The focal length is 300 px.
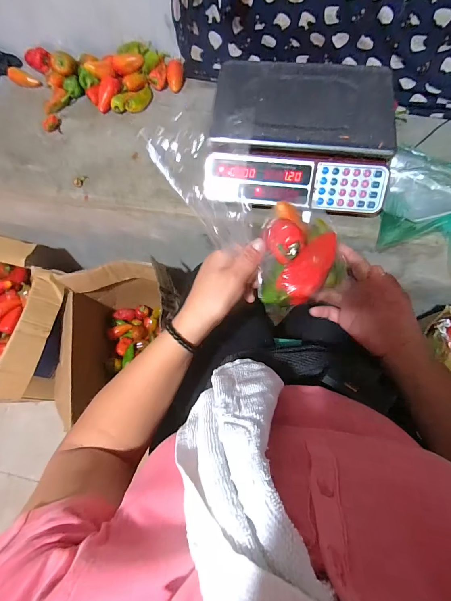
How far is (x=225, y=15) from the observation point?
0.628m

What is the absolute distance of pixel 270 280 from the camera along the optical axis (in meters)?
0.336

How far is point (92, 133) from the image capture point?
725mm

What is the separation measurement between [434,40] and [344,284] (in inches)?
24.80

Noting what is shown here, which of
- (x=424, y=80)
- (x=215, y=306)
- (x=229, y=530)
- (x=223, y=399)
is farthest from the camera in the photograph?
(x=424, y=80)

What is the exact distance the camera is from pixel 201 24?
65.4cm

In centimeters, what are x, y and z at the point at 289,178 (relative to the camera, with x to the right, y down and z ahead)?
(12.4, -23.5, 57.8)

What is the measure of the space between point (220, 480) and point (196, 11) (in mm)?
847

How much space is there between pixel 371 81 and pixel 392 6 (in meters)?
0.121

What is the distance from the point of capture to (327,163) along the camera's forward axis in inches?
22.04

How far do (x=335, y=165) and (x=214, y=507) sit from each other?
580 millimetres

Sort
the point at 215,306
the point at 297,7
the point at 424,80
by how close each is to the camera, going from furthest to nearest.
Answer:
the point at 424,80 → the point at 297,7 → the point at 215,306

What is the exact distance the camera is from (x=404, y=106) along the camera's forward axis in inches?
27.39

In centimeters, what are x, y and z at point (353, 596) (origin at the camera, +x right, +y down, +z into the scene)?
(5.6, 12.9, 13.2)

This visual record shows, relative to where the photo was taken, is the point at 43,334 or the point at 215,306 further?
the point at 43,334

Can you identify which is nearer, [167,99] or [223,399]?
[223,399]

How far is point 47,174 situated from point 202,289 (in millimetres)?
583

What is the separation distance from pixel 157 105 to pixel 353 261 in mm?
643

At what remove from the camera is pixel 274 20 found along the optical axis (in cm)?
63.6

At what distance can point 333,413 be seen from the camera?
0.934ft

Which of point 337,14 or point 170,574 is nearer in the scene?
point 170,574

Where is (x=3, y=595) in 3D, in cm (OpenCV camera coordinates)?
(-11.2, 15.0, 15.3)

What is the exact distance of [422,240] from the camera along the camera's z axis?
59.0 centimetres
